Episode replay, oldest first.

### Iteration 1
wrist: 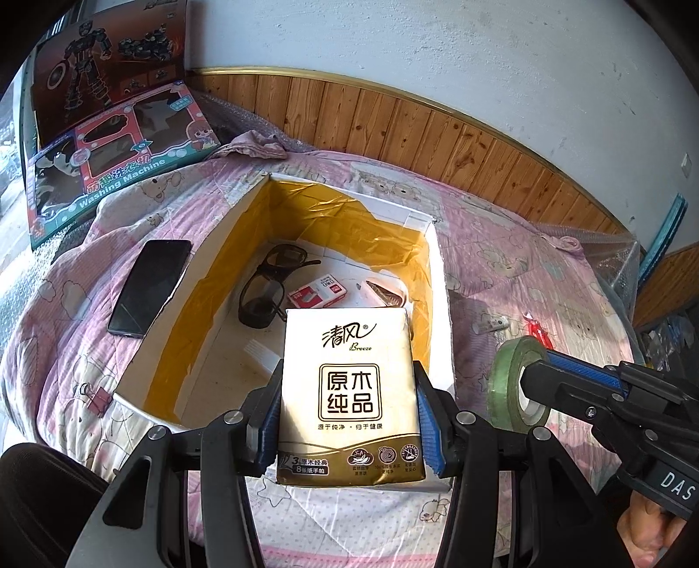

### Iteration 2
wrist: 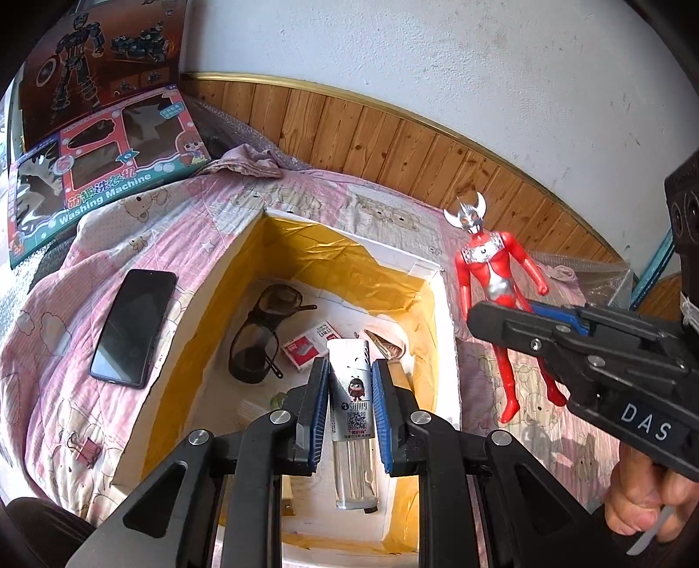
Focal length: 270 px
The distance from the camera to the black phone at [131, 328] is 252 mm.
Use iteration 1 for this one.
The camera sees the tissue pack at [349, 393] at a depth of 94 mm.
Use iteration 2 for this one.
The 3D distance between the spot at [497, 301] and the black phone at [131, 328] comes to 370 mm.
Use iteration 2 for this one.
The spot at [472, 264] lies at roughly 120 mm from the camera.
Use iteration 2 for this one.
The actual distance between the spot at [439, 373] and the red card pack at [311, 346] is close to 150 mm.
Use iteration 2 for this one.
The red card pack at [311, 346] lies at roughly 309 mm from the camera.
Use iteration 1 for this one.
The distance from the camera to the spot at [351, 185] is 575 mm.
